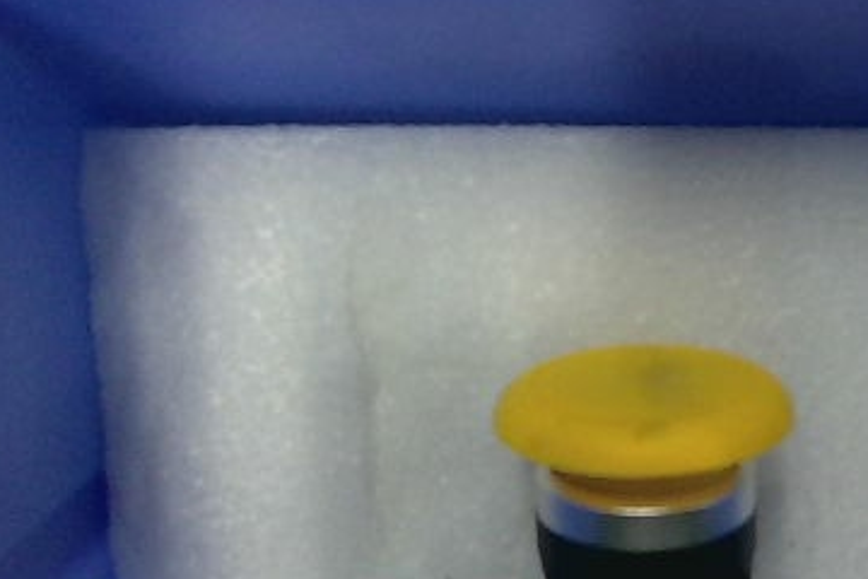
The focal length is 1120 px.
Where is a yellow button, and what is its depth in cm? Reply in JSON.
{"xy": [623, 411], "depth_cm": 14.1}
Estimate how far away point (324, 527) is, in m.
0.166
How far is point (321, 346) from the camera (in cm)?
16.2
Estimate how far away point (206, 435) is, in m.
0.163
